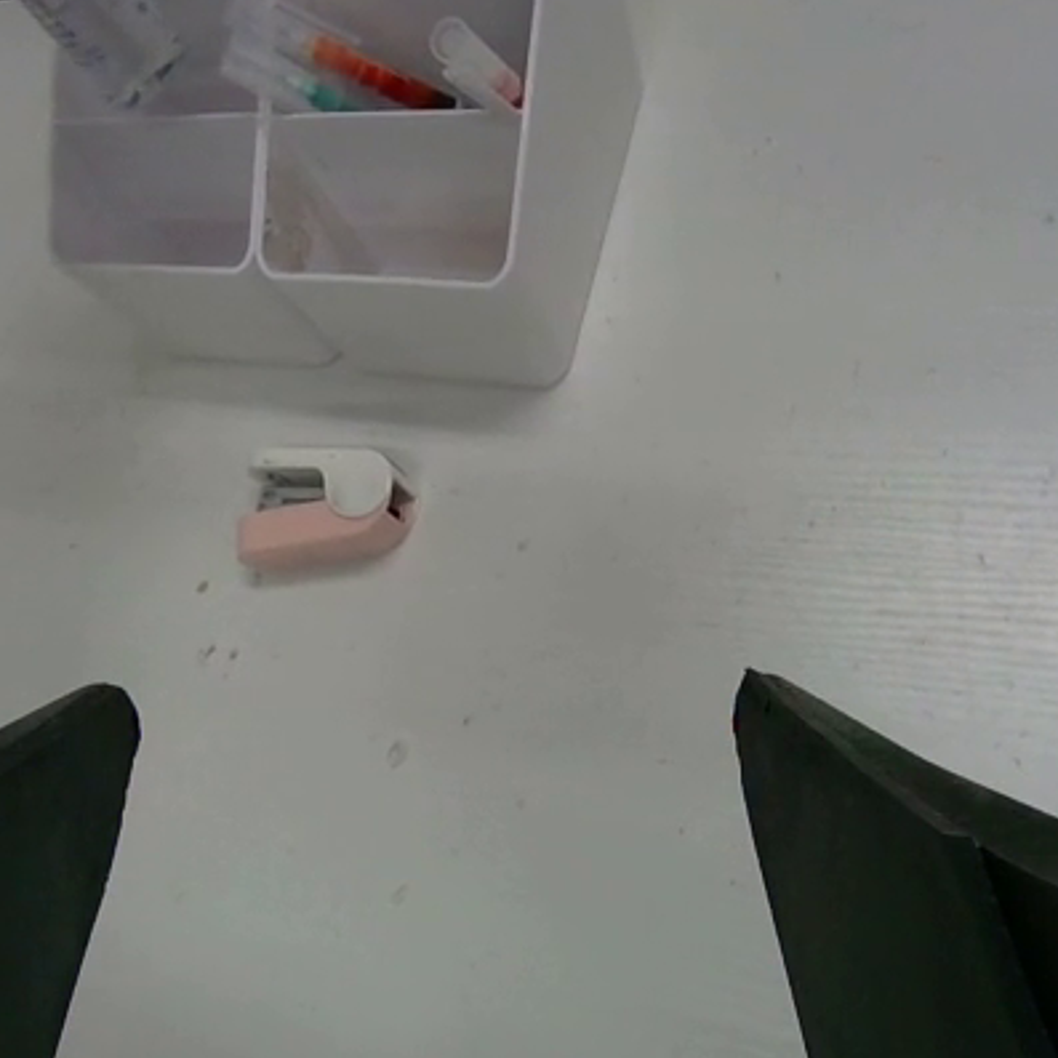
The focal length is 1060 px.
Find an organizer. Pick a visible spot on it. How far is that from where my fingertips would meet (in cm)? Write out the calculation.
Where the fingertips would meet: at (432, 703), depth ≈ 14.9 cm
Organizer: at (377, 241), depth ≈ 40.2 cm
Forward = object depth - fingertip depth = 40.2 - 14.9 = 25.3 cm
Right of the fingertips ≈ -3.0 cm
Down from the fingertips ≈ -14.4 cm
Distance = √(forward² + right² + down²) = √(25.3² + (-3.0)² + (-14.4)²) = 29.3 cm
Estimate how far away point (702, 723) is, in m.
0.328
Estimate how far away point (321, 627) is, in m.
0.384
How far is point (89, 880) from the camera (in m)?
0.132
